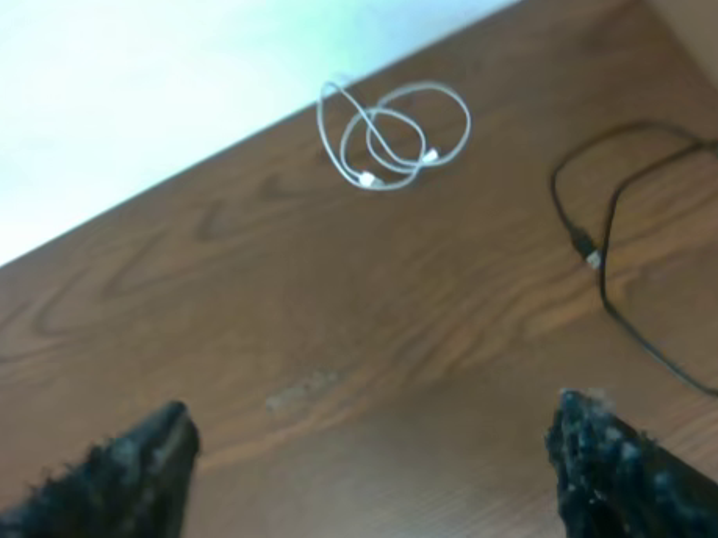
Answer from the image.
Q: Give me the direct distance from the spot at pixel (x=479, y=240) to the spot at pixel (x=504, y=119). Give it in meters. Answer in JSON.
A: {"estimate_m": 0.140}
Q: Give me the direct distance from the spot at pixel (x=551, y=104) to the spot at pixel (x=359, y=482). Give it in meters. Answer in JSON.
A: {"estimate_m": 0.435}
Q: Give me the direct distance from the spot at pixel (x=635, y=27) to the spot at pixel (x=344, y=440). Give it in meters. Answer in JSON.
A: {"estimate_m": 0.530}
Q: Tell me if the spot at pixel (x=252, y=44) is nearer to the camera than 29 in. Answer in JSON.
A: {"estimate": true}
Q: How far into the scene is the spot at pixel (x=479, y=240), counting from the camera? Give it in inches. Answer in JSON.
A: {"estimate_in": 20.4}
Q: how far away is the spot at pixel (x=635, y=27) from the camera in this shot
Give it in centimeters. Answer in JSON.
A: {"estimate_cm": 53.7}
